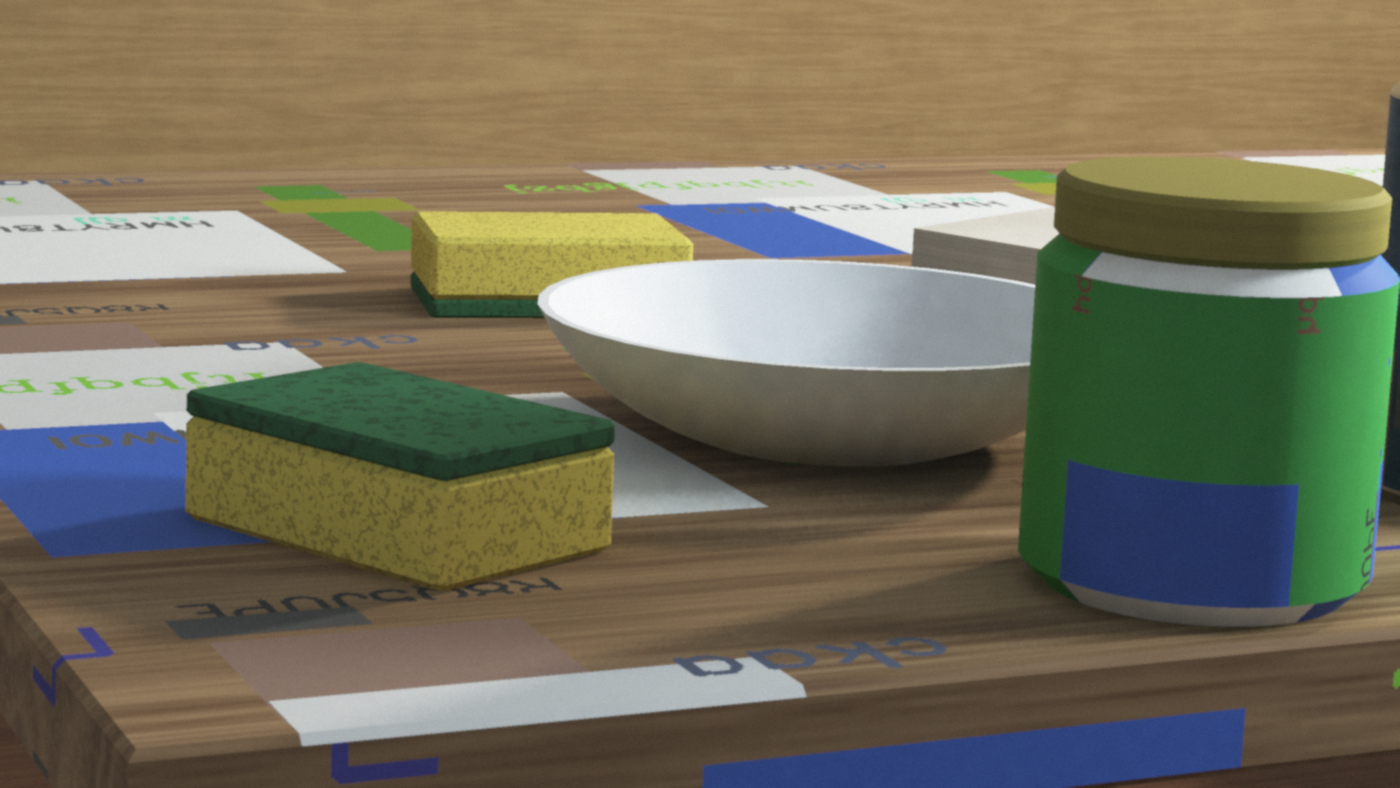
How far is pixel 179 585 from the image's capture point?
682 mm

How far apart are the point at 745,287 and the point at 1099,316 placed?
25.5 cm

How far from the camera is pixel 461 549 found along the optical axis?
68.6cm

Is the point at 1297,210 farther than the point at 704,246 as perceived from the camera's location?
No

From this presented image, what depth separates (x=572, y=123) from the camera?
3.566 meters

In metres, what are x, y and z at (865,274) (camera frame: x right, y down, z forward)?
(0.050, -0.036, 0.926)

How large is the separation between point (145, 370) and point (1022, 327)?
257 mm

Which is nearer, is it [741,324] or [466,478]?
[466,478]

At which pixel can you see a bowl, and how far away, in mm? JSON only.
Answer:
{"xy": [808, 332], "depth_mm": 917}

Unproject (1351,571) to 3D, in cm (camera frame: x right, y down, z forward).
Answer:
(14.6, 4.0, 69.1)

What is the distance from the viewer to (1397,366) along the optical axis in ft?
2.612

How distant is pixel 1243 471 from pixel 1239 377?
21 mm

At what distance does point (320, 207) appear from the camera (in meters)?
1.224

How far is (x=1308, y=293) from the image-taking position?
66.6 centimetres

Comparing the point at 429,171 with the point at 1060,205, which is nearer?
the point at 1060,205

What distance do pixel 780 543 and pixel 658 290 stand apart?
0.182 metres

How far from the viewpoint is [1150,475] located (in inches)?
26.60

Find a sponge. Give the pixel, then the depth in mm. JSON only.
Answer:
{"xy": [400, 473], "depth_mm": 688}

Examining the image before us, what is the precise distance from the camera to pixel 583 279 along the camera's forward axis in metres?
0.883
